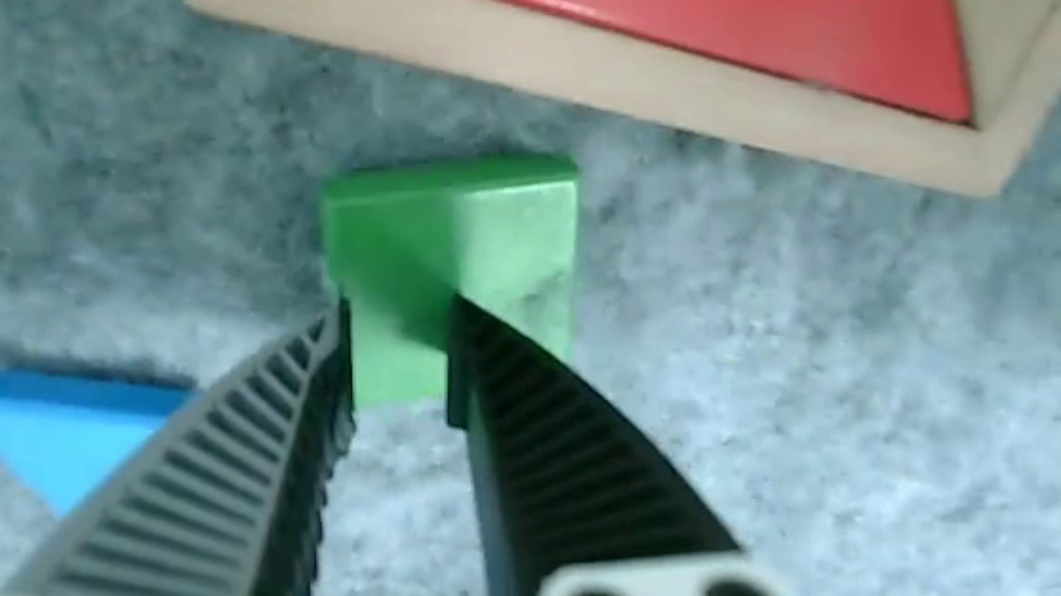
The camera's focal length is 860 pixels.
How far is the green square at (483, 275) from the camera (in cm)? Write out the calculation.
True span ≈ 3.1 cm
Edges: (343, 292), (572, 265)
Span in pixels = √((572 − 343)² + (292 − 265)²) = 231 px
Depth = focal length × true span ÷ span in pixels = 860 × 3.1 ÷ 231 = 11.5 cm
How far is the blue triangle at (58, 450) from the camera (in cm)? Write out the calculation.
True span ≈ 1.8 cm
Edges: (52, 508), (67, 376)
Span in pixels = √((67 − 52)² + (508 − 376)²) = 133 px
Depth = focal length × true span ÷ span in pixels = 860 × 1.8 ÷ 133 = 11.6 cm
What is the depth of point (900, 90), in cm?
11.6
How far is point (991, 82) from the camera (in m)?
0.119
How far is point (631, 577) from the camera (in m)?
0.073
